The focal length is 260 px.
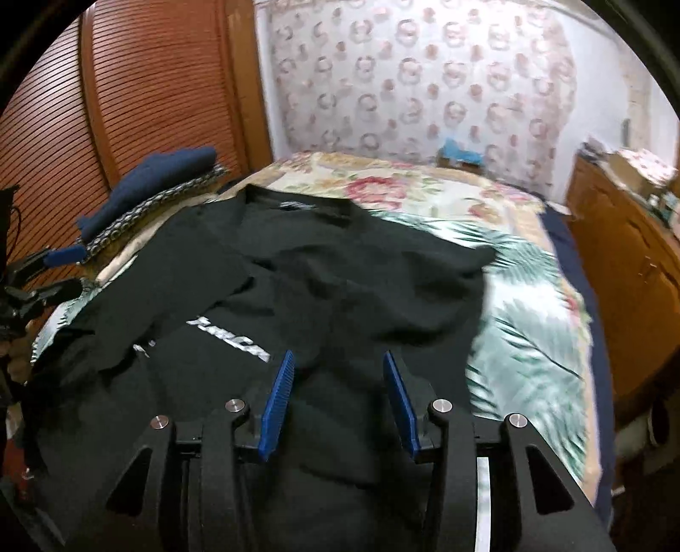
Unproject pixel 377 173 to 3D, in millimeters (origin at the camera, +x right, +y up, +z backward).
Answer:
(190, 572, -1184)

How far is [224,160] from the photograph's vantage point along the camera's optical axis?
107.7cm

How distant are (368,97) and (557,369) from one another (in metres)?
2.04

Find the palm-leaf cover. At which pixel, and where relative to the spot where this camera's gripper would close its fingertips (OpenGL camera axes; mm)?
(527, 306), offset (200, 22, -101)

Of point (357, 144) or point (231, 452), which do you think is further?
point (357, 144)

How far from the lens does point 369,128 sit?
1.73 metres

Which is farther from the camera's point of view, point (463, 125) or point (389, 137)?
point (389, 137)

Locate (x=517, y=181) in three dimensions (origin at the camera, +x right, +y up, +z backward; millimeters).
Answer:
(1311, 809, -1492)

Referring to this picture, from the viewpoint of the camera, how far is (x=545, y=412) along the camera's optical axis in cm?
15.6

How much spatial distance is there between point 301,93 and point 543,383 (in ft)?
7.54

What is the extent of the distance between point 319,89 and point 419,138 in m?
0.86

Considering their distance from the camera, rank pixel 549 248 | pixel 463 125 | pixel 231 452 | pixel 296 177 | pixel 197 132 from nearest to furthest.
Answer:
1. pixel 231 452
2. pixel 549 248
3. pixel 197 132
4. pixel 296 177
5. pixel 463 125

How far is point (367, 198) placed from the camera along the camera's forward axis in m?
1.01

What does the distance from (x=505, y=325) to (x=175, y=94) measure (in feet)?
4.07

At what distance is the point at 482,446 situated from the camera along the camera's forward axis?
0.208 ft

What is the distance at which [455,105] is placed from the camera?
53.67 inches

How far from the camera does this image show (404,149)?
174.9cm

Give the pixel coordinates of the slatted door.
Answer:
[127,85]

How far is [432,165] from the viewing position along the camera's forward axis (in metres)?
1.75
